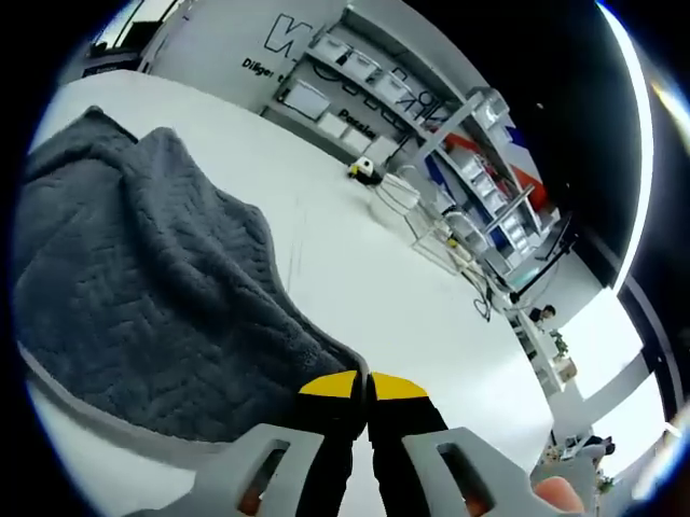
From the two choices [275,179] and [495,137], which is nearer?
[275,179]

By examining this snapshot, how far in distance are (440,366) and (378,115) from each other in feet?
8.54

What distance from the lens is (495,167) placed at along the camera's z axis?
2591 millimetres

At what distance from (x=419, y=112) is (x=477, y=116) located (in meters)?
0.73

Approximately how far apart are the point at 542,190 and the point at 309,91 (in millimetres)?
4211

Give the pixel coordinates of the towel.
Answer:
(140, 290)

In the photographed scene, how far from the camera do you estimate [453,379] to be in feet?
1.10

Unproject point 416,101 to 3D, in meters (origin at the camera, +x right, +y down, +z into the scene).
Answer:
(0.670, -1.935, 2.054)

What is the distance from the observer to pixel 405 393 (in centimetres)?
8.7

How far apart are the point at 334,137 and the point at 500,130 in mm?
1847

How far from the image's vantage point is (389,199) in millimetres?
598

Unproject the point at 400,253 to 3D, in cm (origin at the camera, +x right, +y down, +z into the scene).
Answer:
(10.6, -4.0, 57.2)

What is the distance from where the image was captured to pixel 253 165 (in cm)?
39.3

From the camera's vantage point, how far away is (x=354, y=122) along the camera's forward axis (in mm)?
2158

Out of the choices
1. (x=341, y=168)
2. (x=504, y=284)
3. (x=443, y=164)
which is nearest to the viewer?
(x=341, y=168)

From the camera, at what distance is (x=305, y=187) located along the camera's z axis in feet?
1.56

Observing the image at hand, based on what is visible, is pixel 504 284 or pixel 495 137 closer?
pixel 504 284

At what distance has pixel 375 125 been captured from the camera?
7.270ft
